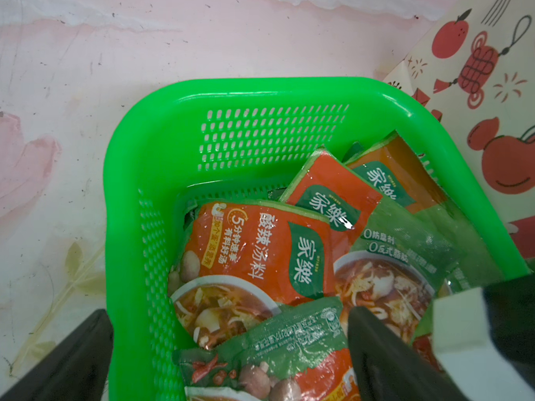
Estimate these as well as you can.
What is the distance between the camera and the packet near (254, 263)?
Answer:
18.4 centimetres
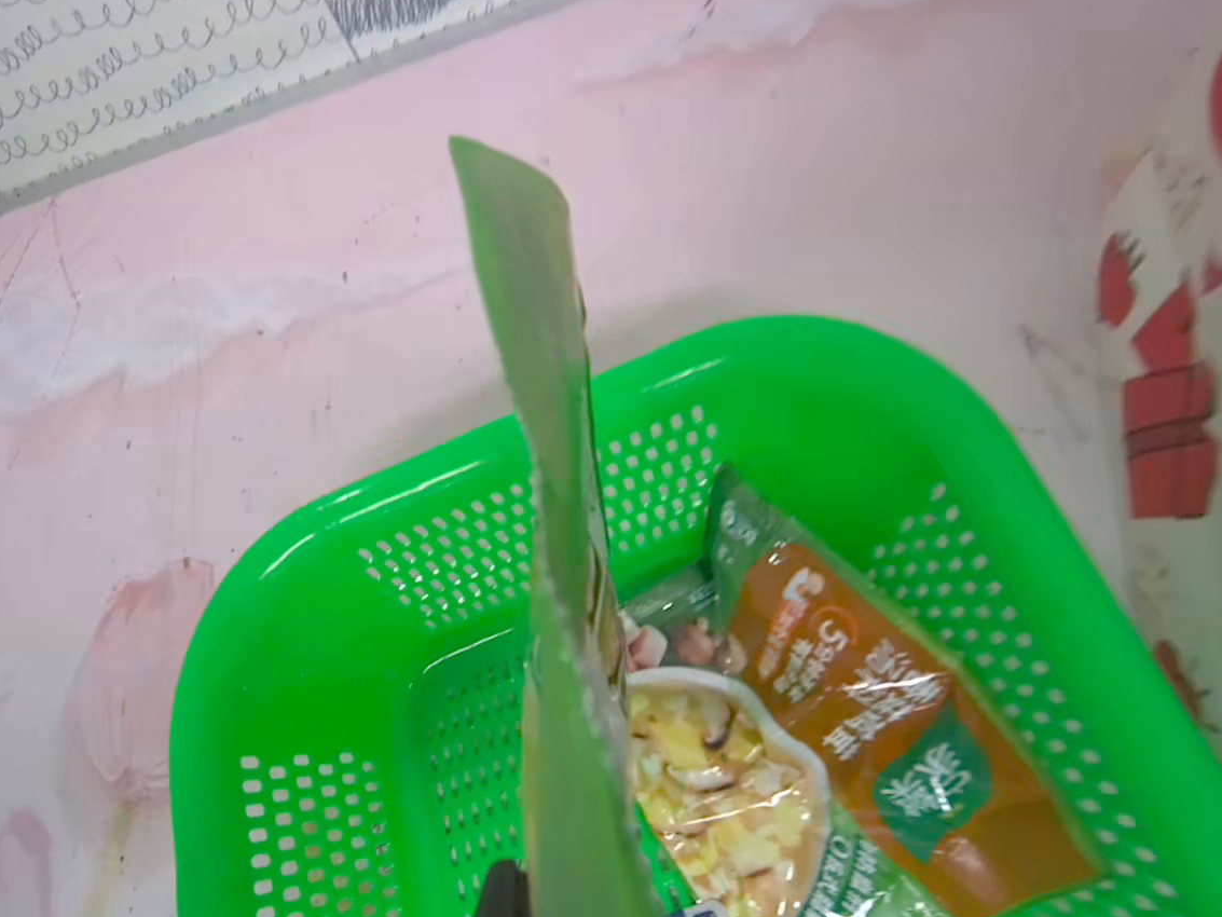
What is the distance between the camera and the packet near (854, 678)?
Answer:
23.3 centimetres
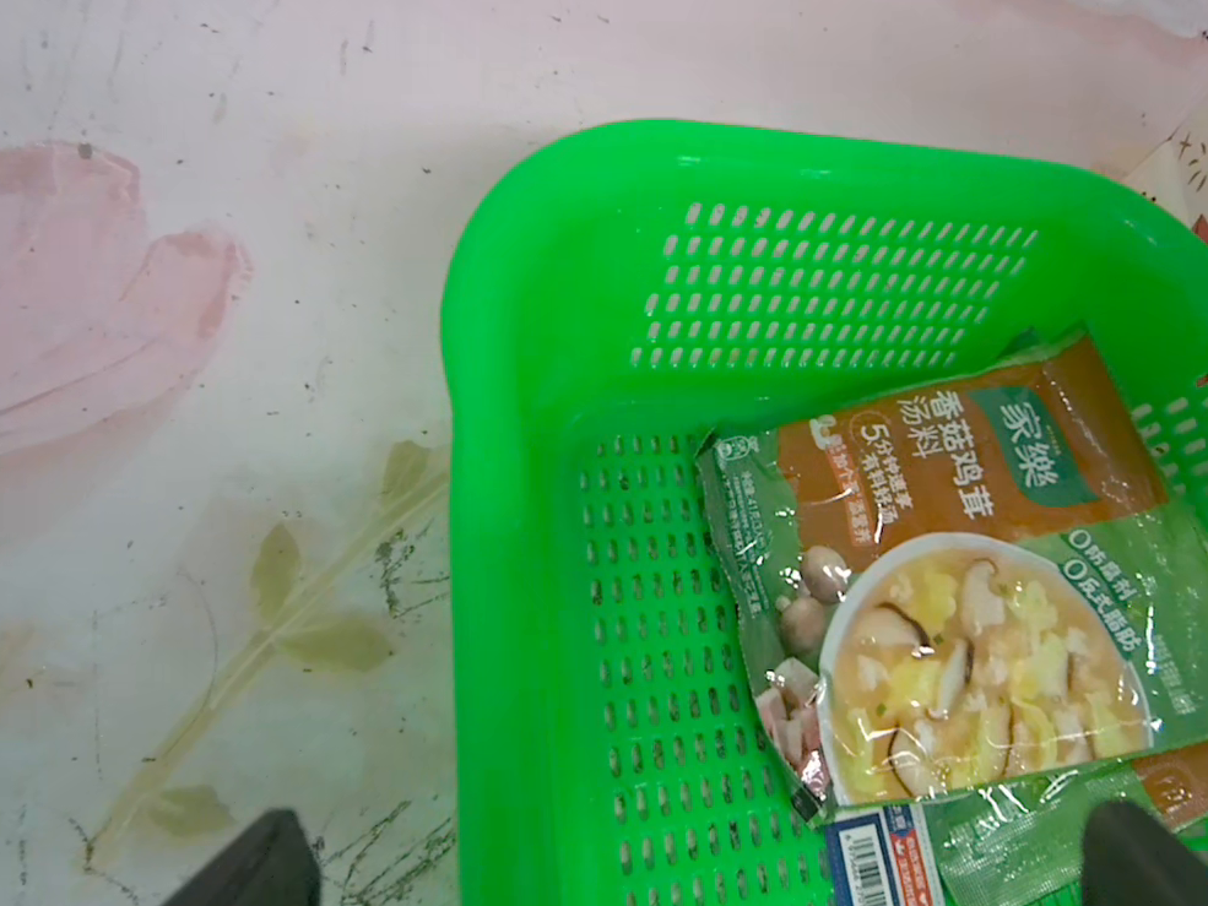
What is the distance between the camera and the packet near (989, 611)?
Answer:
26.1 centimetres
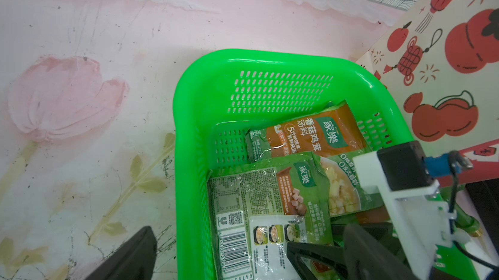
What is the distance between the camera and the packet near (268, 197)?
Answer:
23.0 centimetres
